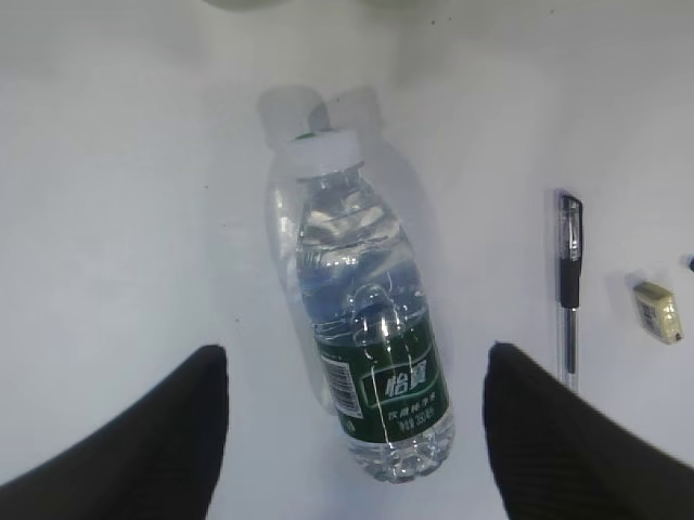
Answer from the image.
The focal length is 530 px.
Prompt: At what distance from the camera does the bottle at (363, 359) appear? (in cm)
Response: 24.7

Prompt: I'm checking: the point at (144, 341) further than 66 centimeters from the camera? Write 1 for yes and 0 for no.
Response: 0

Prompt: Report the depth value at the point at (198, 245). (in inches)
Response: 10.8

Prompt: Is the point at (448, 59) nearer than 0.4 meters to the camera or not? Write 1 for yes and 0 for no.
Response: 1

